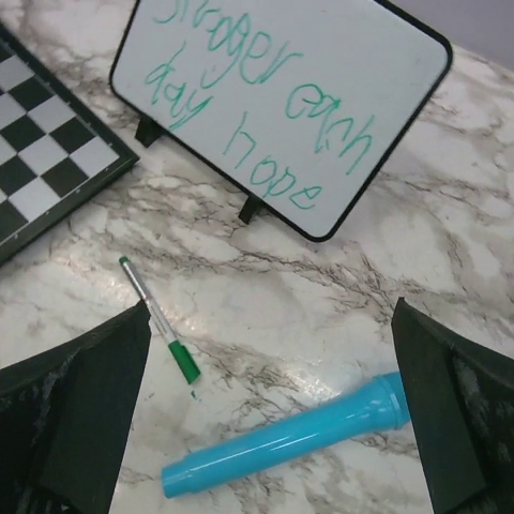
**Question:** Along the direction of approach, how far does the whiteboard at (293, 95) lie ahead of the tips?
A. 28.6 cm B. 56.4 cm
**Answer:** A. 28.6 cm

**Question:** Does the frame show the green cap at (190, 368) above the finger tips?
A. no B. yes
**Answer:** A. no

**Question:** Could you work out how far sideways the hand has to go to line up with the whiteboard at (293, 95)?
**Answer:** 1.3 cm right.

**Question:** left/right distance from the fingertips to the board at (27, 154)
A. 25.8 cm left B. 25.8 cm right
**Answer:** A. 25.8 cm left

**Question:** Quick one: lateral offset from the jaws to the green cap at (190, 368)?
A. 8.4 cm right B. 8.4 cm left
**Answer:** B. 8.4 cm left

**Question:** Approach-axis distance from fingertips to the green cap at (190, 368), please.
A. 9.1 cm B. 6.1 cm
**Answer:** A. 9.1 cm

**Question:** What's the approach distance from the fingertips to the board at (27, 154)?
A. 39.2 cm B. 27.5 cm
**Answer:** B. 27.5 cm

